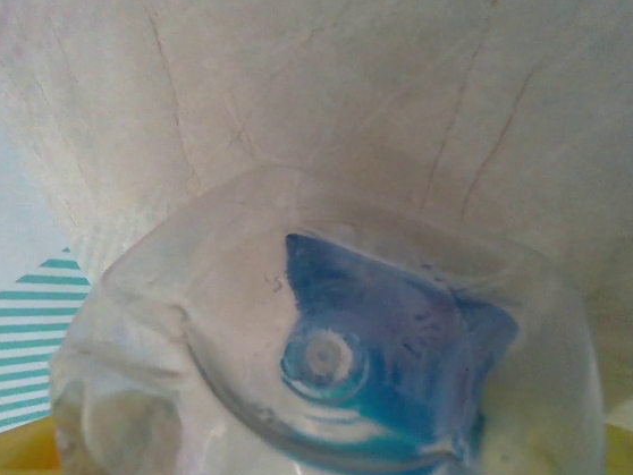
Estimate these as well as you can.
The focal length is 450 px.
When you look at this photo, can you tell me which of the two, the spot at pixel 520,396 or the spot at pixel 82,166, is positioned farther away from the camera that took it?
The spot at pixel 82,166
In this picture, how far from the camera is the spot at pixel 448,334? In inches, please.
3.1 in
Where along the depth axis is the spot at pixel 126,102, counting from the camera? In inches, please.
3.9 in
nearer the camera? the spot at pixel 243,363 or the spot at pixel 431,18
The spot at pixel 431,18
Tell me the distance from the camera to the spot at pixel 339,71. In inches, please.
2.5 in
